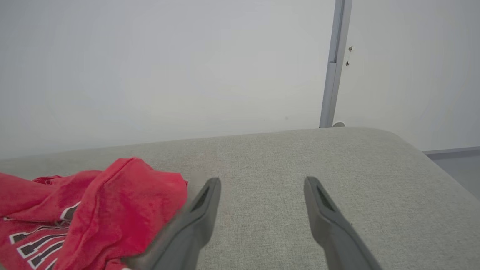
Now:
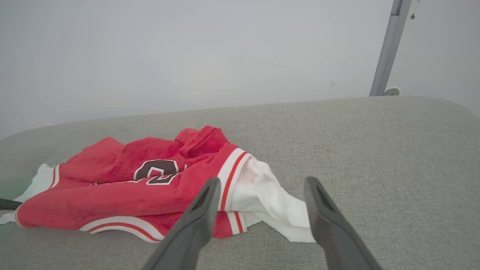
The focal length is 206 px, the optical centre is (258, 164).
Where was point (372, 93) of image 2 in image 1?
[321, 126]
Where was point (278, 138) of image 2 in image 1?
[234, 164]
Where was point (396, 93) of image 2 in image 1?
[342, 125]
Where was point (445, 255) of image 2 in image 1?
[386, 258]
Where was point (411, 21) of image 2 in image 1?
[347, 67]
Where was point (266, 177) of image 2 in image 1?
hidden
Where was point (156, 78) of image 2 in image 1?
[115, 112]
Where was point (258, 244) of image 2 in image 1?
[212, 267]
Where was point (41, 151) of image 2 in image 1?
out of view
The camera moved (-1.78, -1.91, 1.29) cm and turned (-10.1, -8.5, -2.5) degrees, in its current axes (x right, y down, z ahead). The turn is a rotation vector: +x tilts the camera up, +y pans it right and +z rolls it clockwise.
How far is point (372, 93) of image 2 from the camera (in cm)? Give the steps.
In image 1: (321, 126)
Lens distortion: small
Corrected for the turn = (321, 126) rotated by (10.1, 8.5, 2.5) degrees = (363, 87)
Shift in x = 363 - 372 = -9 px, too small to triangulate
Depth by eye ~ 57.5 cm
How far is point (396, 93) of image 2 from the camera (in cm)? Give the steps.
In image 1: (342, 125)
Lens distortion: small
Corrected for the turn = (342, 125) rotated by (10.1, 8.5, 2.5) degrees = (389, 86)
Shift in x = 389 - 396 = -7 px, too small to triangulate
Depth by eye ~ 61.4 cm
